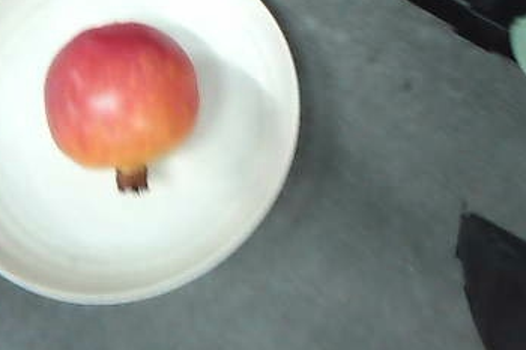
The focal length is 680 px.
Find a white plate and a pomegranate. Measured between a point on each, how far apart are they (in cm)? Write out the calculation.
White plate: at (51, 224), depth: about 37.1 cm
Pomegranate: at (122, 99), depth: about 31.9 cm
Offset across the image: about 8.3 cm
Depth offset = 37.1 - 31.9 = 5.2 cm
Distance = sqrt(offset across the image^2 + depth offset^2) = sqrt(8.3^2 + 5.2^2) = 9.8 cm
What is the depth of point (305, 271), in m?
0.356
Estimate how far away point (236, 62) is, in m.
0.388
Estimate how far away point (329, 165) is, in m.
0.372
